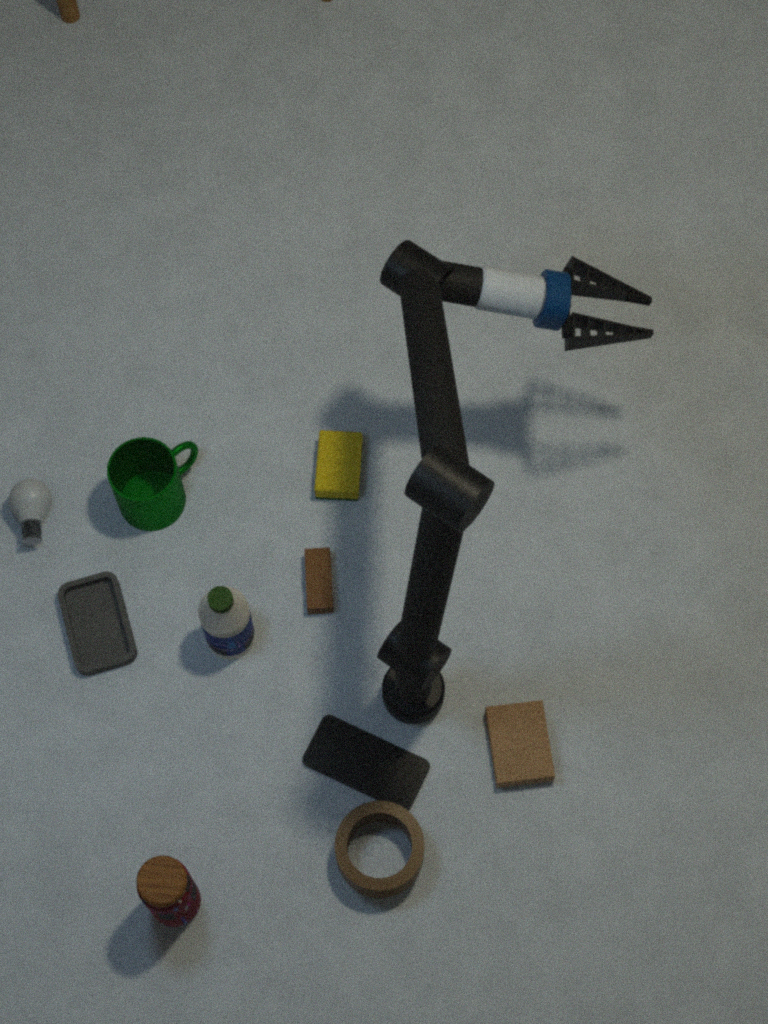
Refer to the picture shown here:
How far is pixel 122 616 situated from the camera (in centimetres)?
209.1

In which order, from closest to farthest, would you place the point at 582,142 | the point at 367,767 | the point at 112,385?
the point at 367,767
the point at 112,385
the point at 582,142

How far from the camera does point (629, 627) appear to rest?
2.098 meters

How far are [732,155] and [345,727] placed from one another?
0.994 meters

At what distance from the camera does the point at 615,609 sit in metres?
2.108

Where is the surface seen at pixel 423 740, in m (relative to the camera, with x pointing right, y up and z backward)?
(0.048, -0.278, -2.043)

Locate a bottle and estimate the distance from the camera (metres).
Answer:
(226, 622), 1.986 metres

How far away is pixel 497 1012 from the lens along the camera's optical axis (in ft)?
6.292

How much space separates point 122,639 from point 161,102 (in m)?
0.815

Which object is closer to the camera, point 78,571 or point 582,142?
point 78,571

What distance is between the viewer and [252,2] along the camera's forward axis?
8.150ft

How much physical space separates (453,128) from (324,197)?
0.216 meters

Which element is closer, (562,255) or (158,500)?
(158,500)

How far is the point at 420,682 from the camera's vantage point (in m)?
1.890

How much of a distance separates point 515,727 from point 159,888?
47.0cm

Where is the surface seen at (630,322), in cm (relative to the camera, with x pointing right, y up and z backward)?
(33.3, 25.6, -226.8)

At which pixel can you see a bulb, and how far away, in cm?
(30, 508), 211.7 cm

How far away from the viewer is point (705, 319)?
2.269 metres

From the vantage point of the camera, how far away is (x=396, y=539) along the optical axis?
2147 mm
